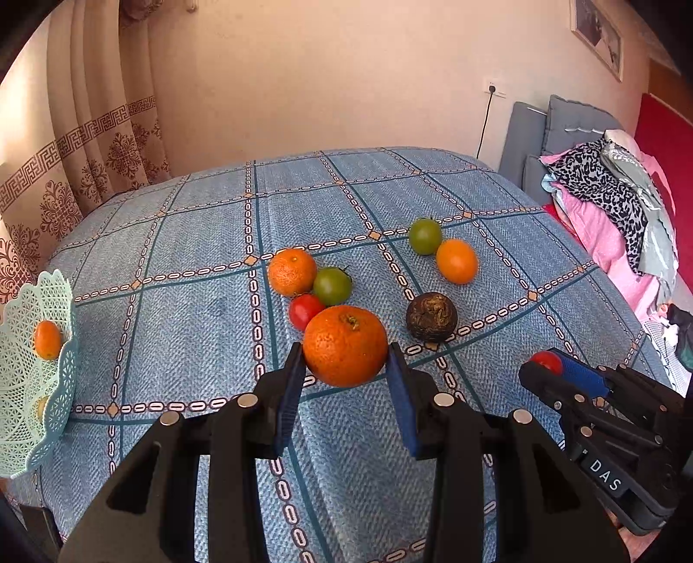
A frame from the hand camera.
The large orange at pixel <345, 339> is the goal; which way does the red tomato at pixel <306, 305> move relative to the camera: farther or closer?
A: closer B: farther
A
The smooth orange fruit at pixel <455, 259> stays where it is. Does the green tomato at pixel <330, 286> need to be moved left or right to reach it?
A: right B: left
A
Tell me whether the smooth orange fruit at pixel <455, 259> is left or right of the large orange at pixel <345, 339> in the image.
A: right B: left
A
